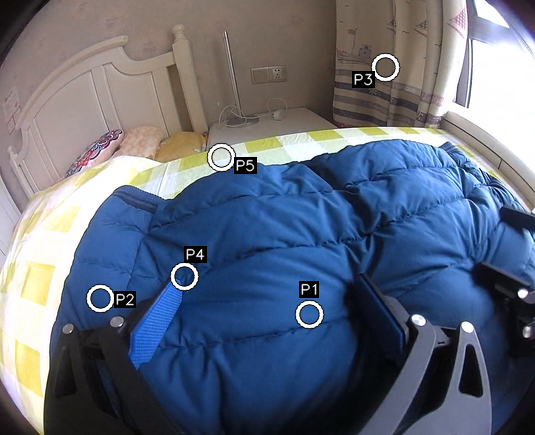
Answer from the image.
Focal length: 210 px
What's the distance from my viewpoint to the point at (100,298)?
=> about 98mm
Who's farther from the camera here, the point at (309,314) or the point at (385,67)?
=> the point at (385,67)
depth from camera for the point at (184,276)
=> about 121mm
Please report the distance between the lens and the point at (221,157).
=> about 325mm
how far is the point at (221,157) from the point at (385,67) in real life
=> about 753mm
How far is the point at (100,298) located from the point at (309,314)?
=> about 135mm
